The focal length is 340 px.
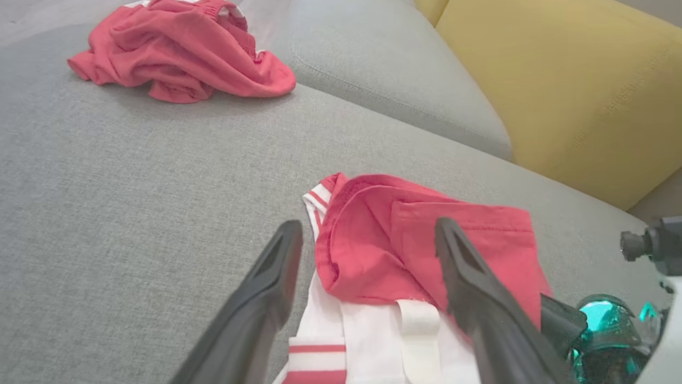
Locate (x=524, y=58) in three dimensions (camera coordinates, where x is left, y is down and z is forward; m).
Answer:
(-0.486, -0.355, 0.853)

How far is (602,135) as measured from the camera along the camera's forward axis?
24.83 inches

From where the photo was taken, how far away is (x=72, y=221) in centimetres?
20.2

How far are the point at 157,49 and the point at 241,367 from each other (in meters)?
0.29

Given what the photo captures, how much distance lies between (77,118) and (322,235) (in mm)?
208

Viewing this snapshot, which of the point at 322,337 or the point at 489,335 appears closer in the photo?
the point at 489,335

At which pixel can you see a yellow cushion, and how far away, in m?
(580, 62), 0.680 m

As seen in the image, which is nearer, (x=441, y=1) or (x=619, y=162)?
(x=619, y=162)

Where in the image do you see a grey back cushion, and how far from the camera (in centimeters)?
(394,76), 67.4 centimeters

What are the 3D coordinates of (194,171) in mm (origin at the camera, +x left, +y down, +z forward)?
(109, -16, 259)

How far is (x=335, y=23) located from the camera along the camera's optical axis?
0.77m

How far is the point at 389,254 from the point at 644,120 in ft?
2.30

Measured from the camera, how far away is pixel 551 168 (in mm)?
704

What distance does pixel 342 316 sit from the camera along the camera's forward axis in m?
0.20

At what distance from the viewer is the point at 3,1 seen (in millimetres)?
988

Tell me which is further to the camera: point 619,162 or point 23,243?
point 619,162

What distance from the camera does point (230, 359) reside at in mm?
63

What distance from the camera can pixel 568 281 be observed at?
1.054ft

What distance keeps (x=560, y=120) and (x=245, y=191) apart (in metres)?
0.71
